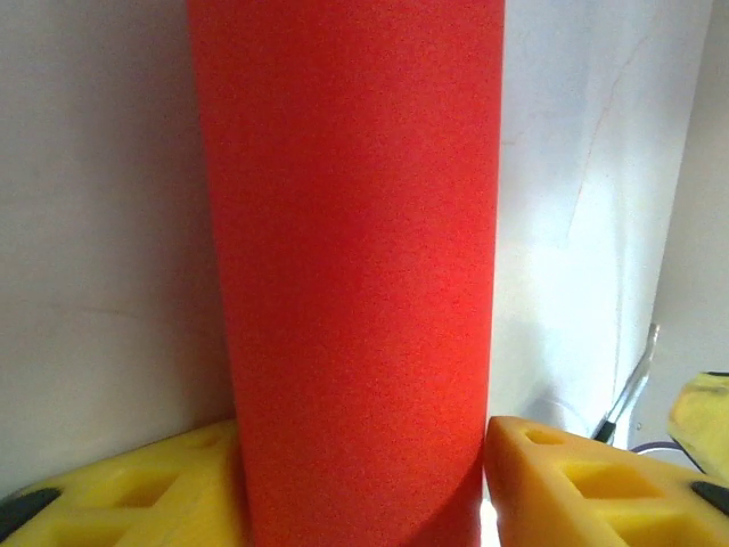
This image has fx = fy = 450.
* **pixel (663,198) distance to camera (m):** 0.42
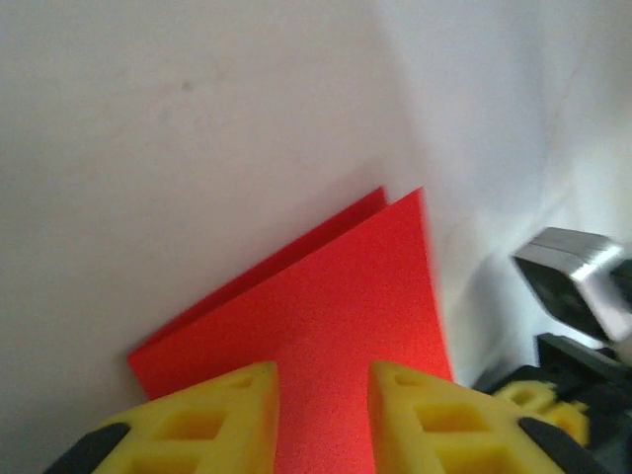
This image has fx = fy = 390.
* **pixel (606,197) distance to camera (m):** 0.36
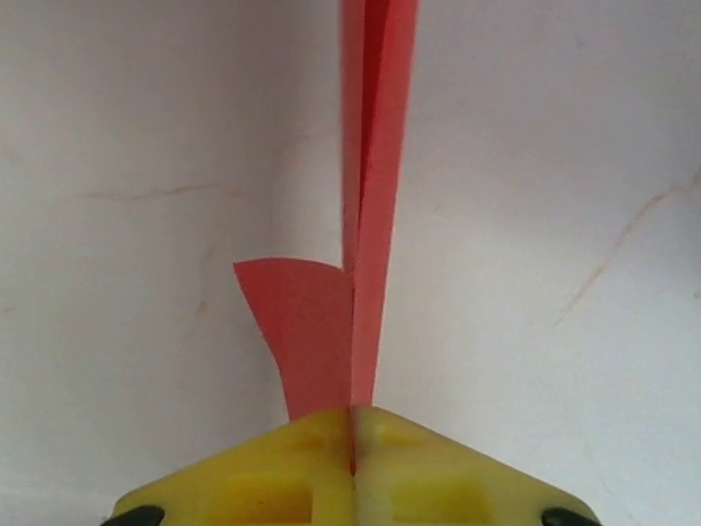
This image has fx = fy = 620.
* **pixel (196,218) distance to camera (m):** 0.18
